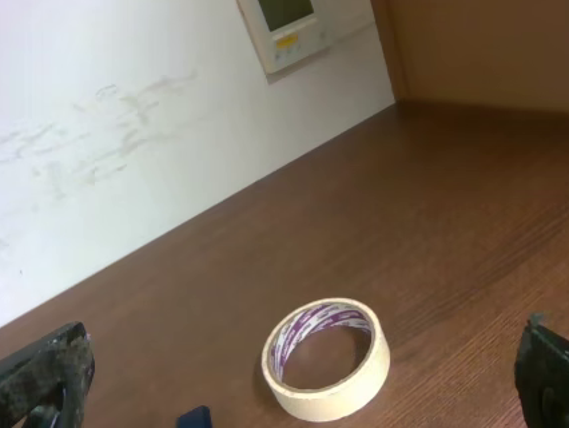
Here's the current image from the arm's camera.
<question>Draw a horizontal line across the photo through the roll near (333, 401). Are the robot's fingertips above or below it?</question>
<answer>above</answer>
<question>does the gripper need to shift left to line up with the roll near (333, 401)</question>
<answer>no</answer>
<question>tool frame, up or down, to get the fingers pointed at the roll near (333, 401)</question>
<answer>down</answer>
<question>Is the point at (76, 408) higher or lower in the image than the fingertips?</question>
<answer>lower</answer>
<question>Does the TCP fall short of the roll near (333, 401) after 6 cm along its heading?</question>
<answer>yes</answer>
